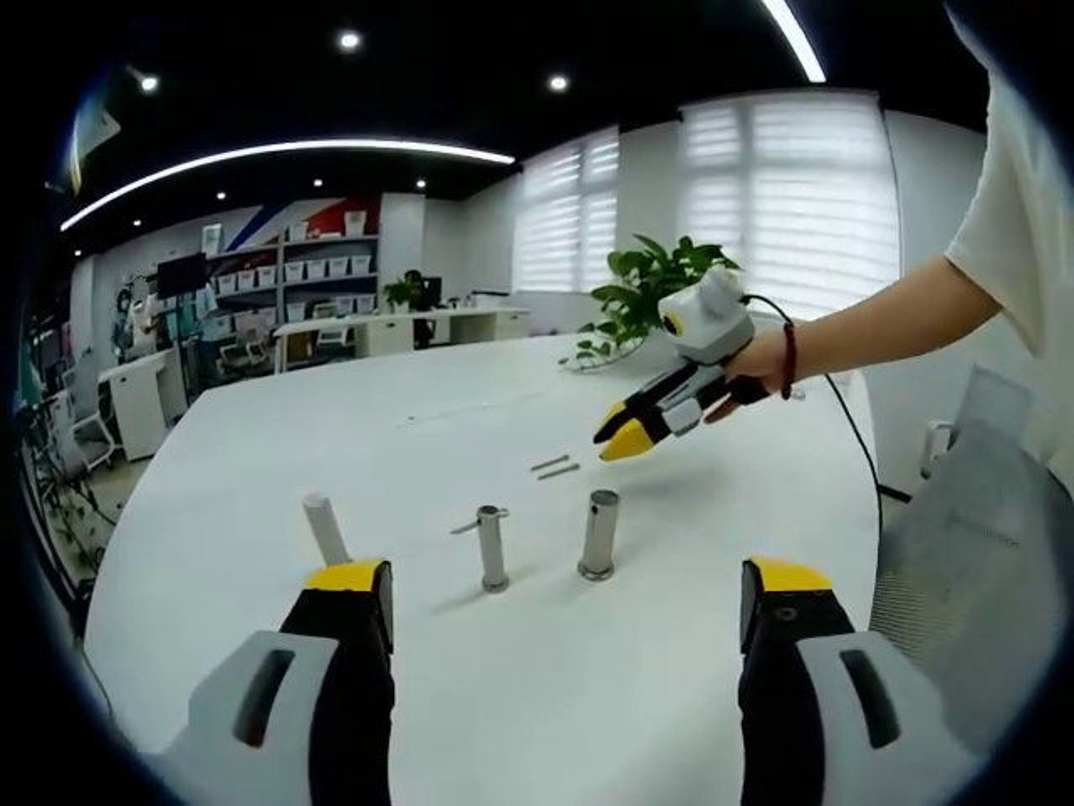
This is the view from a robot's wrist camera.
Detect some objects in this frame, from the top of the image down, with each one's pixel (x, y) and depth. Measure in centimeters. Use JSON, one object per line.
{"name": "white window blind", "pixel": [566, 219], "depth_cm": 345.4}
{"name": "green potted plant", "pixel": [645, 276], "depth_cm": 87.0}
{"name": "green potted plant", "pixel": [400, 294], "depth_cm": 304.7}
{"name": "white storage bin", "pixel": [364, 304], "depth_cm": 443.4}
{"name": "white storage bin", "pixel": [296, 313], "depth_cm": 377.3}
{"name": "white desk", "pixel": [376, 334], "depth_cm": 262.6}
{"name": "white cylinder", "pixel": [319, 512], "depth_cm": 18.2}

